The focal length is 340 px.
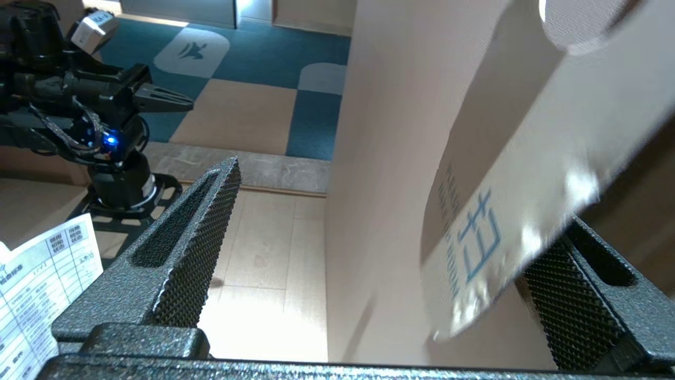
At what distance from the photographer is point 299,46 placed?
8.255 feet

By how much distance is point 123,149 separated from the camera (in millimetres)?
493

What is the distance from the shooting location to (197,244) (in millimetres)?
83

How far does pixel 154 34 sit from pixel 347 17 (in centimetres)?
151.6

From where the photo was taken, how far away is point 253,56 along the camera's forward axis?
7.559 feet

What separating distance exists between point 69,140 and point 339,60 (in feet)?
7.158

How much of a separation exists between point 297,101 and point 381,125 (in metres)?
1.484

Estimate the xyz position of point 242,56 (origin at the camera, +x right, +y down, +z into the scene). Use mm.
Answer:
(-644, -904, 2286)

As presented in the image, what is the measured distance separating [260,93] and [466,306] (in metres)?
1.988

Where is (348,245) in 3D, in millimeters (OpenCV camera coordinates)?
(22, 123, 763)

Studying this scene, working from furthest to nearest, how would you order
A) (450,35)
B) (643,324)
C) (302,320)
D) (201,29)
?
(201,29) → (302,320) → (450,35) → (643,324)

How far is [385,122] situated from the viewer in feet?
1.636

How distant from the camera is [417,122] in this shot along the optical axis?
363mm

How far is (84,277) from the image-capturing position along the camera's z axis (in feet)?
1.142

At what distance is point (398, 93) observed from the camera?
44.0 centimetres

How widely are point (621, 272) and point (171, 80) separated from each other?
2.252 meters

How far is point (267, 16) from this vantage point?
2.771m

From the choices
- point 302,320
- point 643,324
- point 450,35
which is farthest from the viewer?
point 302,320

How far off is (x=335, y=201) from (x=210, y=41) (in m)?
1.968

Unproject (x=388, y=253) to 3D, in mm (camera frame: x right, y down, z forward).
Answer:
(64, 80, 439)

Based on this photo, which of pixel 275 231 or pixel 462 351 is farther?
pixel 275 231

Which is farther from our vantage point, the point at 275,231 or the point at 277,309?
the point at 275,231

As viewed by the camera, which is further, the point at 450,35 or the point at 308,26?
the point at 308,26
